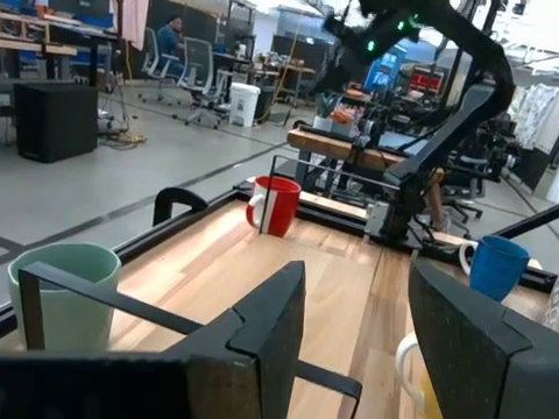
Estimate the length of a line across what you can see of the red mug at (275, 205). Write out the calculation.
Physical size ≈ 8.4 cm
Edges: (251, 199), (295, 211)
Size in pixels = √((295 - 251)² + (211 - 199)²) = 46 px
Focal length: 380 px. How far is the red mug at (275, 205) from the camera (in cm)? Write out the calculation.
Depth = focal length × physical size / size in pixels = 380 × 8.4 / 46 = 69.4 cm
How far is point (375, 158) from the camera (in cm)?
183.4
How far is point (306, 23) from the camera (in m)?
4.999
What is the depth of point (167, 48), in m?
4.906
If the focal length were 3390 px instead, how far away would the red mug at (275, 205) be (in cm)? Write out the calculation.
Depth = focal length × physical size / size in pixels = 3390 × 8.4 / 46 = 619.0 cm
